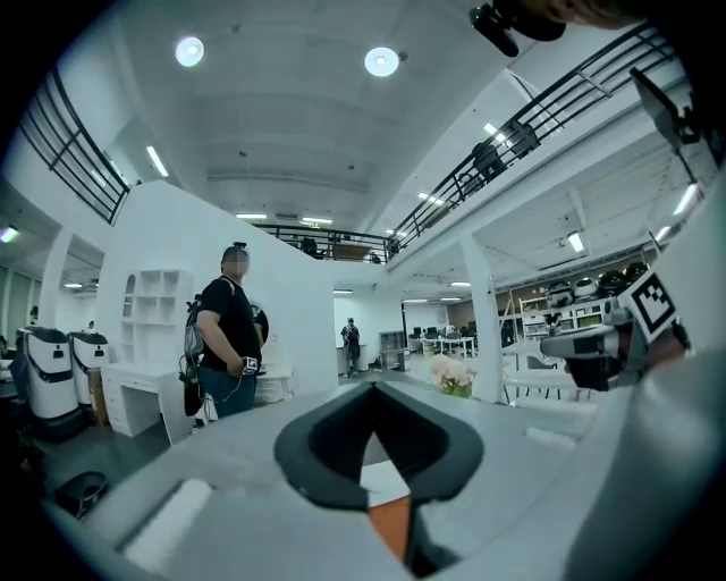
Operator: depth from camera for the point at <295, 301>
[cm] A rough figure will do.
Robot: Looks like 205 centimeters.
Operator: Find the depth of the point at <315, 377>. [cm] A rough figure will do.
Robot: 197 centimeters, roughly.
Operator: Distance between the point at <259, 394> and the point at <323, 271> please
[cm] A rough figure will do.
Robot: That's roughly 165 centimeters.
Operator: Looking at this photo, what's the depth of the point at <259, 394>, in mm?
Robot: Depth: 1357 millimeters.
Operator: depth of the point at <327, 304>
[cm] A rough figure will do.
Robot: 222 centimeters, roughly.
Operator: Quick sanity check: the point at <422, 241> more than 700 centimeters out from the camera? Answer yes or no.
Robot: no
